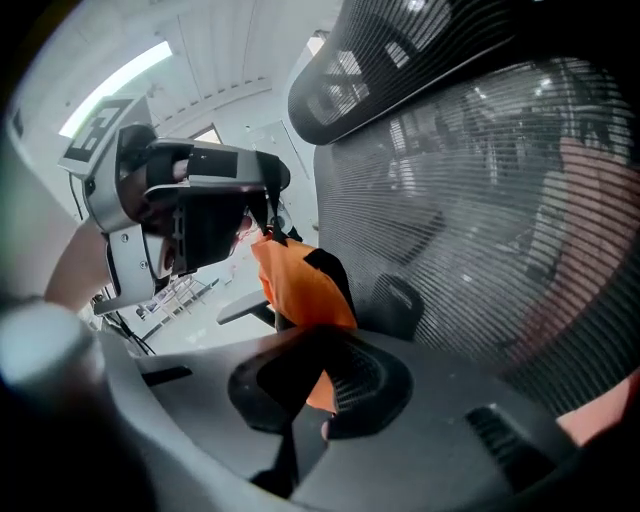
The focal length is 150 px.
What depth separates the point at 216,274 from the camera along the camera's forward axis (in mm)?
2268

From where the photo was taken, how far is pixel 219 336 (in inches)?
63.86

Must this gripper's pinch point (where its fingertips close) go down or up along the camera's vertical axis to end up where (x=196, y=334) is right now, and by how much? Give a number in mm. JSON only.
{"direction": "down", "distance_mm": 1226}

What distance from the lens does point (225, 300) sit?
2059mm

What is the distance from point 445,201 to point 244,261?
104.34 inches

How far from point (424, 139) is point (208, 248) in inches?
9.45

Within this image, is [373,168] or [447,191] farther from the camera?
[373,168]

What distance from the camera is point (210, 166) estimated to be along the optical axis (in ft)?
0.269

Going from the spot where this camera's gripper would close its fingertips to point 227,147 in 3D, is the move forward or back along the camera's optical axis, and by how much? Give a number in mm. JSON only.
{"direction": "back", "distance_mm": 22}

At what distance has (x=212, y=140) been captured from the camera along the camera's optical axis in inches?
79.72

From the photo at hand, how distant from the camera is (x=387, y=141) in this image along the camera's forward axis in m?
0.158

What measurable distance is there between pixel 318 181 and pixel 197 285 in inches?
121.90

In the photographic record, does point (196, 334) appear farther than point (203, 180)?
Yes

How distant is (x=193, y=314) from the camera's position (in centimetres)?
209.0

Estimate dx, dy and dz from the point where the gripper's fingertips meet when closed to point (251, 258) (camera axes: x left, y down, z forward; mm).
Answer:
(1178, 67, 2264)

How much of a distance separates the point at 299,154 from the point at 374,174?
2513 millimetres

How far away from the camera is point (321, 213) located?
37.5cm

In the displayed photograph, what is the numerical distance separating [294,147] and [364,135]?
8.300 ft

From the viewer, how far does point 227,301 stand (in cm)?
202.7

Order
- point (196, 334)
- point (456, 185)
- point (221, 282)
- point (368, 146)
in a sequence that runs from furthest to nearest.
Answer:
point (221, 282) → point (196, 334) → point (368, 146) → point (456, 185)

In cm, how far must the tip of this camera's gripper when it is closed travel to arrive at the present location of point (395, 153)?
20.2

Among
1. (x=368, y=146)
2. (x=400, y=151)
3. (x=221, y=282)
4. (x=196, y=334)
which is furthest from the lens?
(x=221, y=282)

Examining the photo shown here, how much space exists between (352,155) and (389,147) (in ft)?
0.264

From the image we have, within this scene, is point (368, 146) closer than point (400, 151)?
No

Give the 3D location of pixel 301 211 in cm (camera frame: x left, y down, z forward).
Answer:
(36.6, -67.6, 250.9)

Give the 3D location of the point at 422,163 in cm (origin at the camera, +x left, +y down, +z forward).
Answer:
(-10.6, -9.3, 13.1)

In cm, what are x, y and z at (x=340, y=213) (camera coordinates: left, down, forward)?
(-3.5, -7.6, 30.0)
